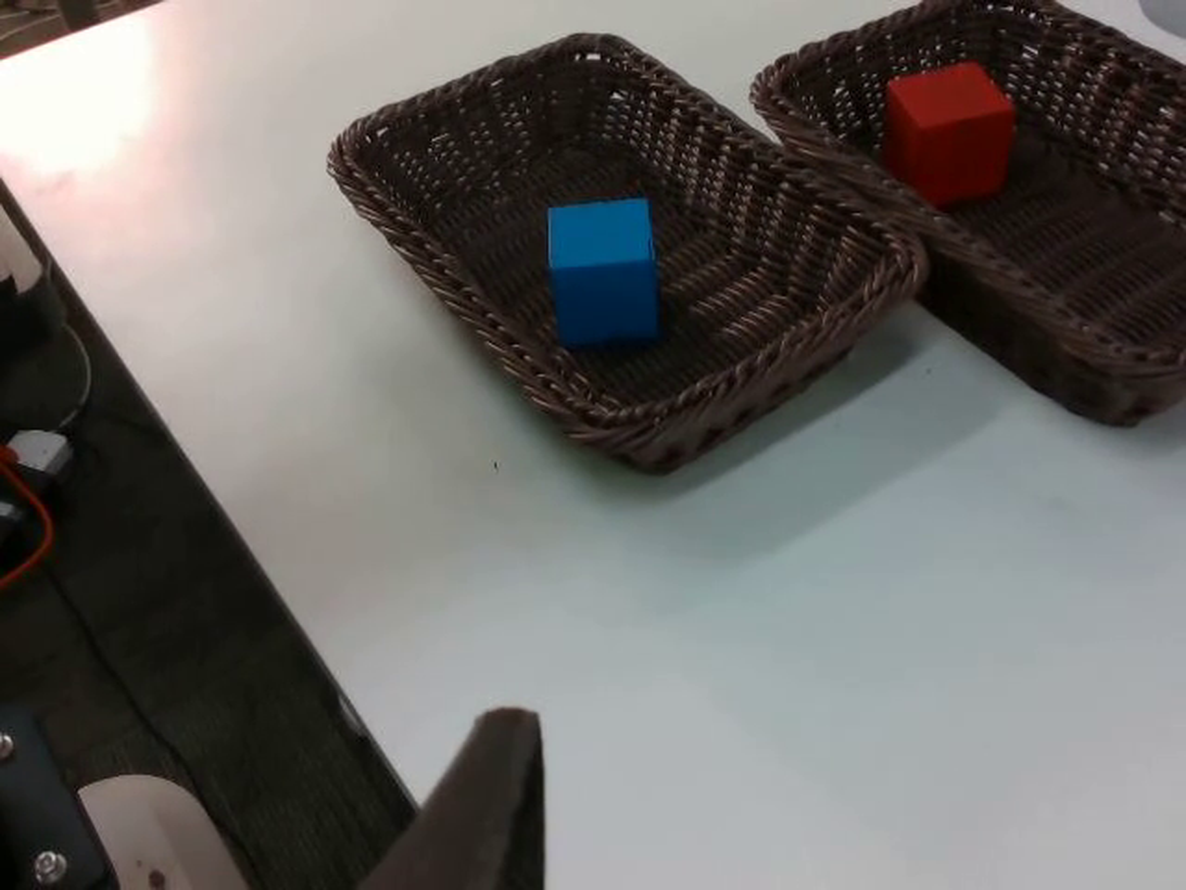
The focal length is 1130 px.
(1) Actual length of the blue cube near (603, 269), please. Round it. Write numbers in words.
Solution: Seven centimetres.
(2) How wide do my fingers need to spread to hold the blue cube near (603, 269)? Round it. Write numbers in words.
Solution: Five centimetres.
